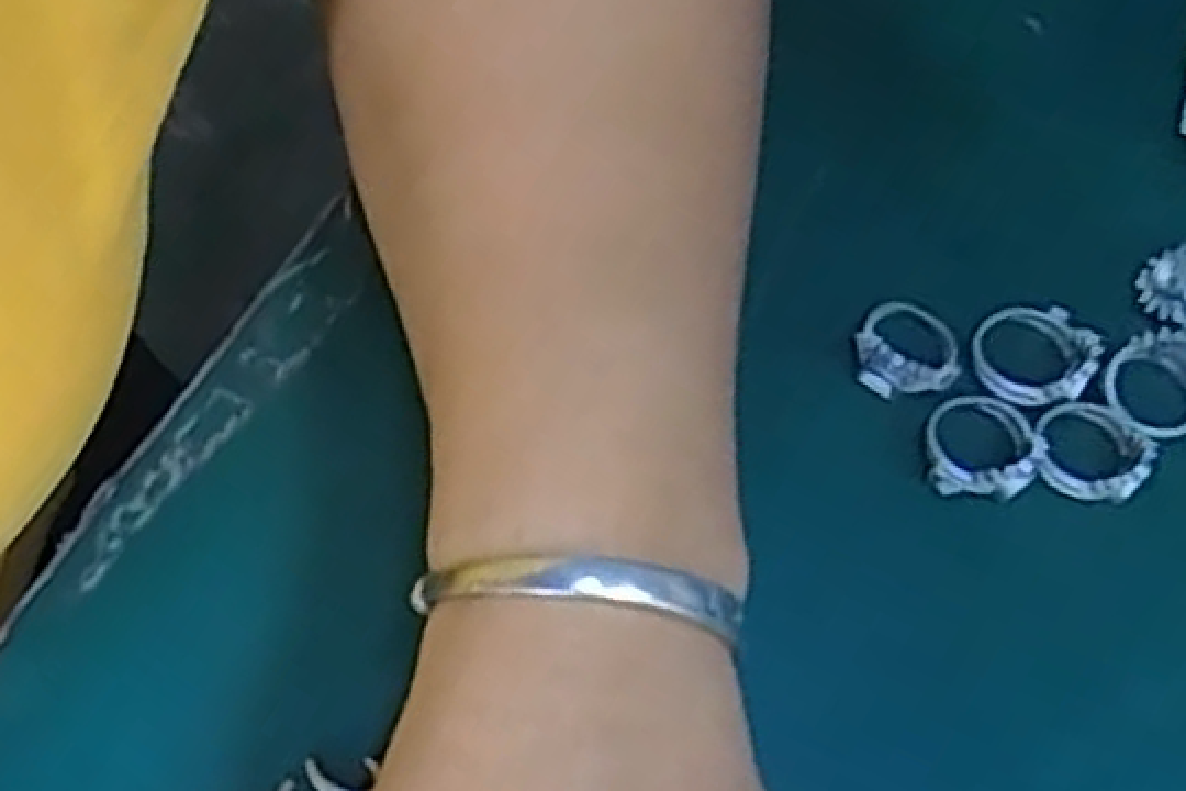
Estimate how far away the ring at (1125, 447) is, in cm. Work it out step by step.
Endpoints: (1039, 452), (1158, 452)
Physical span ≈ 2.4 cm
Span in pixels = 1158 − 1039 = 119 px
Focal length ≈ 1360 px
Depth = focal length × physical span ÷ span in pixels = 1360 × 2.4 ÷ 119 = 27.4 cm
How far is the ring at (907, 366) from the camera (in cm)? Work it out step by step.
Endpoints: (852, 346), (959, 346)
Physical span ≈ 2.3 cm
Span in pixels = 959 − 852 = 107 px
Depth = focal length × physical span ÷ span in pixels = 1360 × 2.3 ÷ 107 = 29.2 cm
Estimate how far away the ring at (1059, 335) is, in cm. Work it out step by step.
Endpoints: (970, 351), (1104, 351)
Physical span ≈ 2.8 cm
Span in pixels = 1104 − 970 = 134 px
Depth = focal length × physical span ÷ span in pixels = 1360 × 2.8 ÷ 134 = 28.4 cm
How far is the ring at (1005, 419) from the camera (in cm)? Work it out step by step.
Endpoints: (924, 444), (1042, 444)
Physical span ≈ 2.4 cm
Span in pixels = 1042 − 924 = 118 px
Depth = focal length × physical span ÷ span in pixels = 1360 × 2.4 ÷ 118 = 27.7 cm
